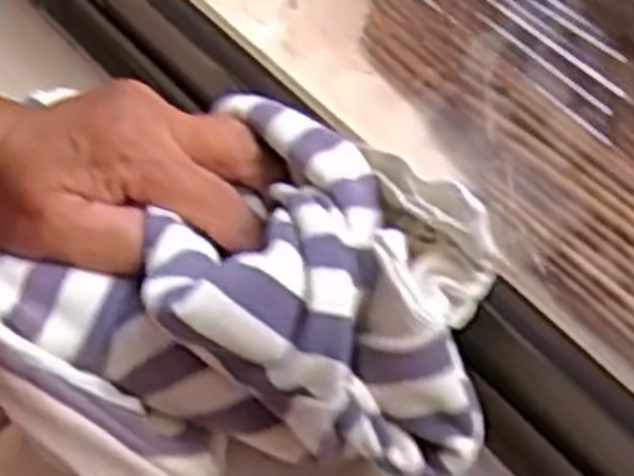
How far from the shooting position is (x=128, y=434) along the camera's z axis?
1.276 feet

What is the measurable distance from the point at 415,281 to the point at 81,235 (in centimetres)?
12.3

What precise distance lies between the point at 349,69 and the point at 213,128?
0.168 metres

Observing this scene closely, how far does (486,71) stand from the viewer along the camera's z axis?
517 millimetres

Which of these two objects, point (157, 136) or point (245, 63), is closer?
point (157, 136)

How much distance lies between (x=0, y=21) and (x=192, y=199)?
268mm

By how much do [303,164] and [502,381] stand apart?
0.354 ft

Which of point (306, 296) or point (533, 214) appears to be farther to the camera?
point (533, 214)

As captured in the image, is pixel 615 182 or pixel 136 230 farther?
pixel 615 182

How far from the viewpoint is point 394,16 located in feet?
1.900

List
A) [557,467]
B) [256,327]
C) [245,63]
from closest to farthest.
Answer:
[256,327] < [557,467] < [245,63]

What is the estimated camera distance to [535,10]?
553 millimetres

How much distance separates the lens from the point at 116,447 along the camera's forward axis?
0.390 meters

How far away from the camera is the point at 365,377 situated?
36.9 cm

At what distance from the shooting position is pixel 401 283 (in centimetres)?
34.9

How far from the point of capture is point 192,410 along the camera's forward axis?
40.1 centimetres

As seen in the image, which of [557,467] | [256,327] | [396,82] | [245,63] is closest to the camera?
[256,327]

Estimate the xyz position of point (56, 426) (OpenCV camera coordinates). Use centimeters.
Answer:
(-9.3, 6.7, 39.1)

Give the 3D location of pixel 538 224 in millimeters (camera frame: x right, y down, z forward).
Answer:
(98, -6, 475)

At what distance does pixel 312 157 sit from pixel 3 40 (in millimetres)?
284

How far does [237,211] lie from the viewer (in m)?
0.411

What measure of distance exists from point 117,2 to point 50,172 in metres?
0.149

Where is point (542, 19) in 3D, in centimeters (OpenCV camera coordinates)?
(11.6, -11.2, 55.1)
